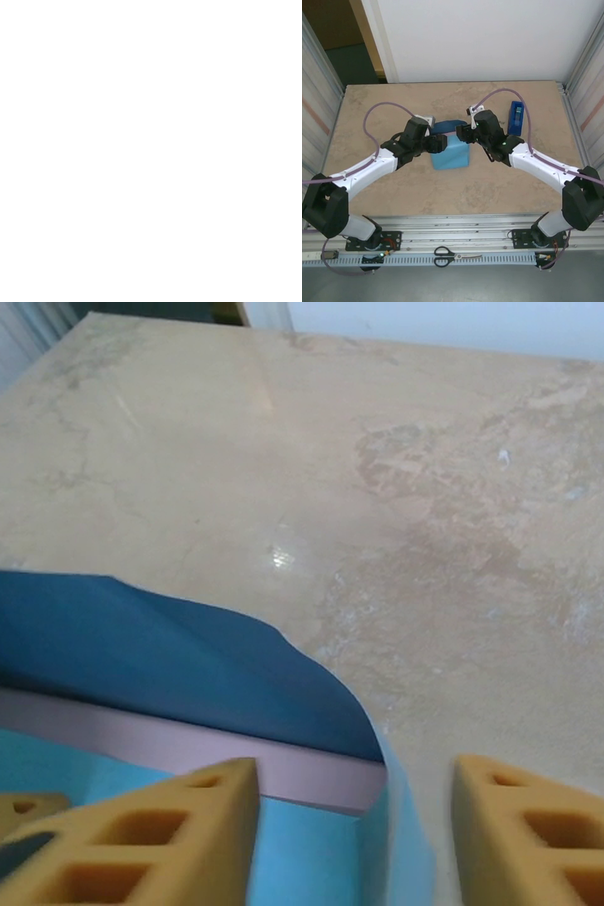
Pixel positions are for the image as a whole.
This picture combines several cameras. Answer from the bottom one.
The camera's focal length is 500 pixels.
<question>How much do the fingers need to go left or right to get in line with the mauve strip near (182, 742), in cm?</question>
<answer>For the mauve strip near (182, 742): 5.4 cm left.</answer>
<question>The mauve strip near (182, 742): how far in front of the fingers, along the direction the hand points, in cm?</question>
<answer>I'd say 4.6 cm.</answer>
